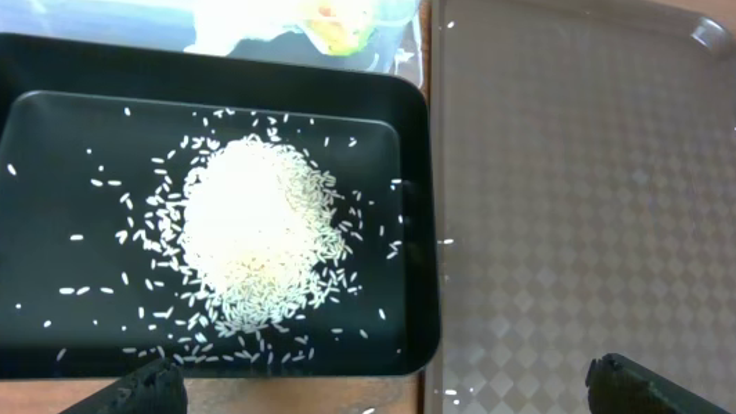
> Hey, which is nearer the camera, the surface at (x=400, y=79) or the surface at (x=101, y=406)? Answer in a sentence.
Of the surface at (x=400, y=79) and the surface at (x=101, y=406), the shallower in depth is the surface at (x=101, y=406).
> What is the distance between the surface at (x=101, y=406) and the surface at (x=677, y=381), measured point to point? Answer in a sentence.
Measured in 3D, the distance from the surface at (x=101, y=406) to the surface at (x=677, y=381) is 0.34m.
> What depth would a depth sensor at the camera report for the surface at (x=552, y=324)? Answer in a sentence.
Looking through the camera, the surface at (x=552, y=324) is about 0.29m away.
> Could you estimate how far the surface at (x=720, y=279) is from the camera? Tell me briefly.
The depth of the surface at (x=720, y=279) is 0.32m.
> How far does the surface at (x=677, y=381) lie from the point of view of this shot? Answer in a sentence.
Seen from the camera, the surface at (x=677, y=381) lies at a depth of 0.29m.
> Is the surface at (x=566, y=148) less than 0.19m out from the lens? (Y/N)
N
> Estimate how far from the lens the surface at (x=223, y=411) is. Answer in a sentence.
Looking through the camera, the surface at (x=223, y=411) is about 0.24m away.
